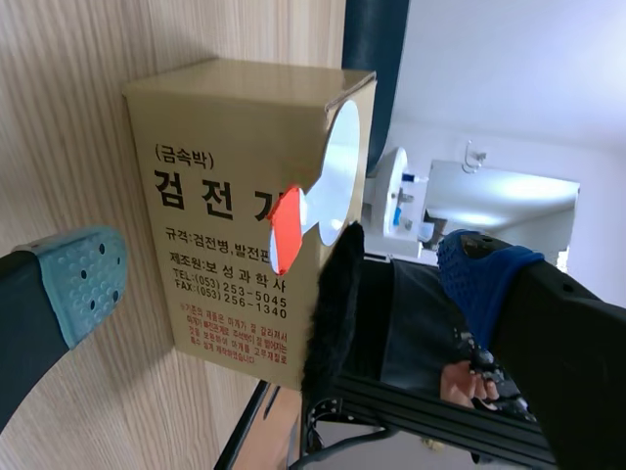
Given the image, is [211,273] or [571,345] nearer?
[571,345]

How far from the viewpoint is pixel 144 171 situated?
19.6cm

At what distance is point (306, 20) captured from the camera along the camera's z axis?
381 mm

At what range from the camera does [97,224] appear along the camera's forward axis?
0.180 m

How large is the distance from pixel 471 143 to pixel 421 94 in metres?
0.581

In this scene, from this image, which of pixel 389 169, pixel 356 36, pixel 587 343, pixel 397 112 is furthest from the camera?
pixel 397 112

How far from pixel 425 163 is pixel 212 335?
2.634 metres

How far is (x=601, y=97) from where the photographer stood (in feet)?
6.016

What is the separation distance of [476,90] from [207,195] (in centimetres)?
221.8

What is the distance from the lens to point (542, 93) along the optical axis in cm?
192.9

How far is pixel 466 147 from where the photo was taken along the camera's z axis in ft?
8.541

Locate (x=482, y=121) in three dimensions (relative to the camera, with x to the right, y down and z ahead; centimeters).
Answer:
(104.1, -70.5, 241.4)

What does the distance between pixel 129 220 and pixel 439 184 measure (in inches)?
110.13

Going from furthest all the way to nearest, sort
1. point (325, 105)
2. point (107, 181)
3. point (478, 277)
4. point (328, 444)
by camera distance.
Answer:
1. point (328, 444)
2. point (107, 181)
3. point (325, 105)
4. point (478, 277)

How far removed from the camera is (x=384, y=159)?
7.894 feet

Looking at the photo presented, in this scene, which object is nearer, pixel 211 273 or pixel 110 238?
pixel 110 238

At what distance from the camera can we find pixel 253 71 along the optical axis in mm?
213

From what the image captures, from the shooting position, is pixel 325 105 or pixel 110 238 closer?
pixel 110 238

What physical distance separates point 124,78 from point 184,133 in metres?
0.040

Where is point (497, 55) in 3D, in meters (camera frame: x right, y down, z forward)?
(0.815, -0.810, 1.725)

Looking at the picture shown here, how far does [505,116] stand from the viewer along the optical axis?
7.404 feet

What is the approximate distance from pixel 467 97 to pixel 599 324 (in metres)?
2.372

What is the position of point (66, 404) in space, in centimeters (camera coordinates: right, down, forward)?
(-12.4, 8.4, 18.4)
